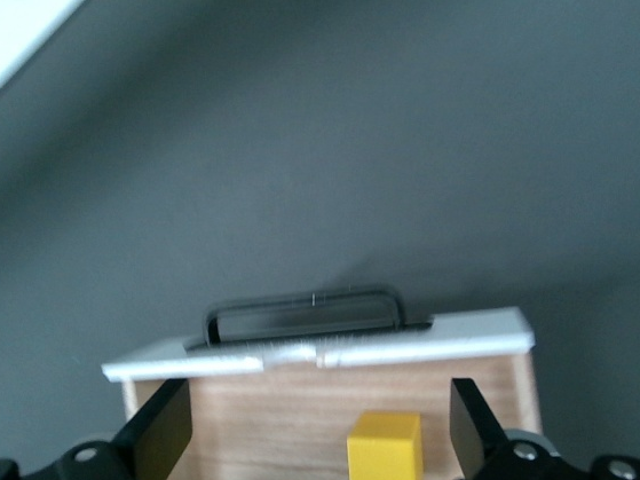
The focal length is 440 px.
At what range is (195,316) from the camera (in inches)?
20.92

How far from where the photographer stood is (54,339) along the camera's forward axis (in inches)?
23.38

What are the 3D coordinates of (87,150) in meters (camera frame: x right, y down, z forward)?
(-0.281, -0.108, 0.546)

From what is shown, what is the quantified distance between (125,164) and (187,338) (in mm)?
219

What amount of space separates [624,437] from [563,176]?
0.861 feet

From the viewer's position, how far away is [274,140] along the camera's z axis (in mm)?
479

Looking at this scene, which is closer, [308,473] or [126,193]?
[308,473]

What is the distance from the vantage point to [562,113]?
40.0cm

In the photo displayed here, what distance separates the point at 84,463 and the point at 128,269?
0.479 meters

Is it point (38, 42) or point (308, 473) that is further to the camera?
point (38, 42)

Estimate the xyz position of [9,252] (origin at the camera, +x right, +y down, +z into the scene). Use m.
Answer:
(-0.408, 0.017, 0.598)

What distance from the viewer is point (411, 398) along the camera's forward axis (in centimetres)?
36.2

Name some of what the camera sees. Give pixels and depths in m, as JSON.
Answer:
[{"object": "yellow block", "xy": [384, 457], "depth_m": 0.312}, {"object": "drawer", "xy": [259, 431], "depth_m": 0.404}]

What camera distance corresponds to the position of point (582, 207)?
15.94 inches

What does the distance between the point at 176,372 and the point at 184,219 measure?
0.213 m

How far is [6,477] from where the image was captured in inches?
3.96

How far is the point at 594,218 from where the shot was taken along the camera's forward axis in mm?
403
